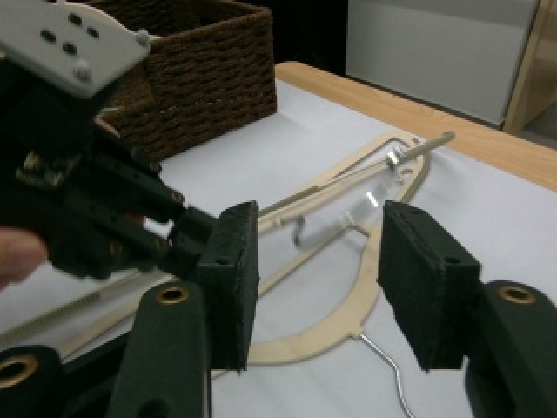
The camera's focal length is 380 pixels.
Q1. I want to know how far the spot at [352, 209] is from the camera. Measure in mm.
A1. That's 322 millimeters.

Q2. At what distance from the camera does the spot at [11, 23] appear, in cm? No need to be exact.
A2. Its depth is about 13 centimeters.

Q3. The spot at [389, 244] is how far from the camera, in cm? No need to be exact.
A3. It's 9 centimeters away.

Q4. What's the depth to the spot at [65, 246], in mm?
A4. I'd say 155 millimeters.

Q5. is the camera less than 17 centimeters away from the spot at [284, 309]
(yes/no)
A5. No.

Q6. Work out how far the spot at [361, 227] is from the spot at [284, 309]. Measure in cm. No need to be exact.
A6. roughly 9 centimeters

